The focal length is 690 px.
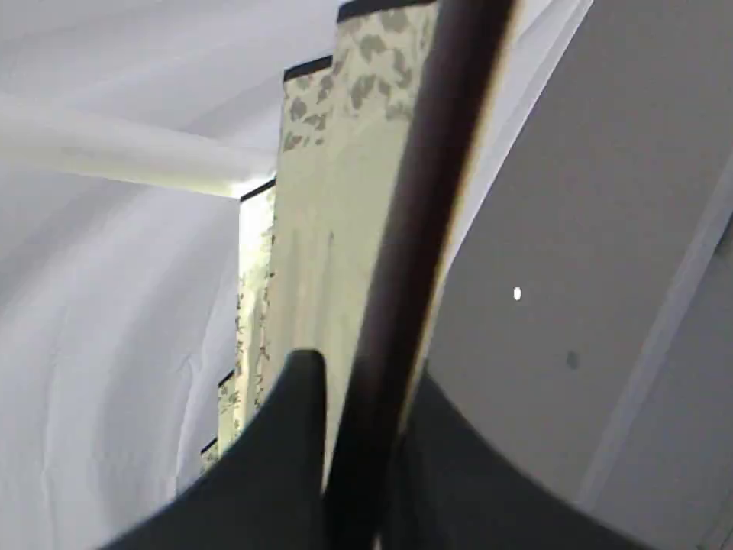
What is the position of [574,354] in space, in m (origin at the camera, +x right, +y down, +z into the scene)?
(0.974, 0.371, 3.313)

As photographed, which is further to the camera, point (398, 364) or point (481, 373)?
point (481, 373)

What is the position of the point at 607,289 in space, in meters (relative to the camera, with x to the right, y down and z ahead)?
(1.060, 0.059, 3.104)

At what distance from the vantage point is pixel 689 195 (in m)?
2.788

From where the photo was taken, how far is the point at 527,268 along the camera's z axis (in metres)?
3.196

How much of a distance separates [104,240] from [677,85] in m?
2.195

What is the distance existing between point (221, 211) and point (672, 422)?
2718mm

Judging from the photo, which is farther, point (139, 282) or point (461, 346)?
point (461, 346)

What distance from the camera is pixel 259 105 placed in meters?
1.300

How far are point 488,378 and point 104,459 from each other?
91.93 inches

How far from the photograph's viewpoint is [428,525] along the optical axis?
0.232 feet

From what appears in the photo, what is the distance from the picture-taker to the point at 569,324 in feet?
10.649

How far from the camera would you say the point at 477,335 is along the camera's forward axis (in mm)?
3436

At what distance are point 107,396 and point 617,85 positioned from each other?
7.166 ft

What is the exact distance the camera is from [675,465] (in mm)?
3448

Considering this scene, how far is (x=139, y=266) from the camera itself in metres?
1.373

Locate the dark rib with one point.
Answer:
(407,252)
